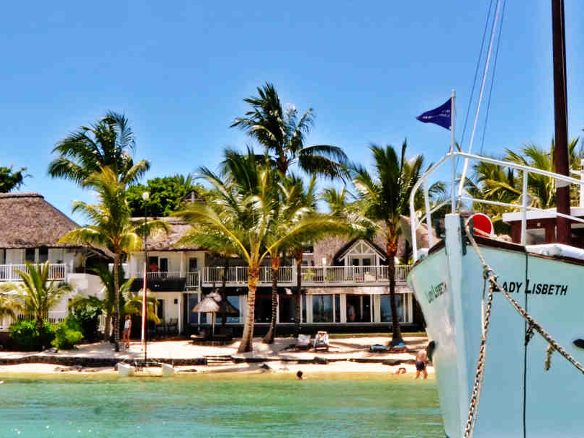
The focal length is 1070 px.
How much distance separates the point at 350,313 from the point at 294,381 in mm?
14681

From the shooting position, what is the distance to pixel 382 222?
44.1 m

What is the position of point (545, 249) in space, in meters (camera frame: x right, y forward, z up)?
(3.00, 13.00, -0.35)

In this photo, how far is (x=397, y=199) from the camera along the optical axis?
4139cm

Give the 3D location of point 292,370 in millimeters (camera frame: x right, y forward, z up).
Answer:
(-33, 36775, -5113)

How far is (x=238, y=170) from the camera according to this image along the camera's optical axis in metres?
42.3

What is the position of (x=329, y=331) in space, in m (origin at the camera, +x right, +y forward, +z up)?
(1.59, 47.21, -4.87)

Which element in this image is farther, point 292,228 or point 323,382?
point 292,228

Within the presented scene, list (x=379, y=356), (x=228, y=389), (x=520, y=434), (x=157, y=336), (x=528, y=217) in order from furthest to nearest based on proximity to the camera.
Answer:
(x=157, y=336)
(x=379, y=356)
(x=228, y=389)
(x=528, y=217)
(x=520, y=434)

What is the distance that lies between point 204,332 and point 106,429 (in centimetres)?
2504

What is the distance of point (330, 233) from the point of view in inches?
1610

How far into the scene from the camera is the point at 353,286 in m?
46.4

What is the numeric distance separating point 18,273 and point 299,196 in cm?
1171

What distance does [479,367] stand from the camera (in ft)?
38.9

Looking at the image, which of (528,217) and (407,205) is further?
(407,205)

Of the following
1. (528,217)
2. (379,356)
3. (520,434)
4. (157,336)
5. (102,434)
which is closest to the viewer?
(520,434)

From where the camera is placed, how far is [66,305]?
43690 millimetres

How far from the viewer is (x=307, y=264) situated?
4866cm

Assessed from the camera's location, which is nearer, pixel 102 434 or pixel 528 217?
pixel 528 217

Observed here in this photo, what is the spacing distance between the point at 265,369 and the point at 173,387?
18.0ft

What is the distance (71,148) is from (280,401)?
22.7 m

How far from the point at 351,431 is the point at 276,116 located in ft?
96.8

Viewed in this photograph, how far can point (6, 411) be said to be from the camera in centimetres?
2552
